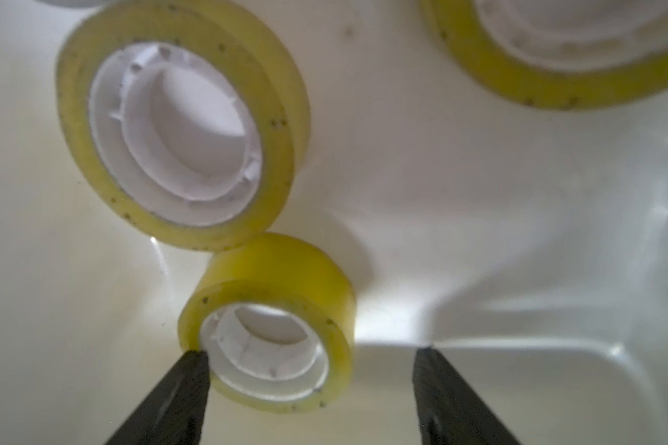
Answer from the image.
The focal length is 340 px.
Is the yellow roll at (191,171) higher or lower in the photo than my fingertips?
Higher

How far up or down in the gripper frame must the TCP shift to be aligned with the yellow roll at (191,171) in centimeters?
Up 5.3 centimeters

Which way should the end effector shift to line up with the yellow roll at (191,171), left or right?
Left

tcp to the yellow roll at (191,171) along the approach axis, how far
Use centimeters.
About 0.8 centimeters

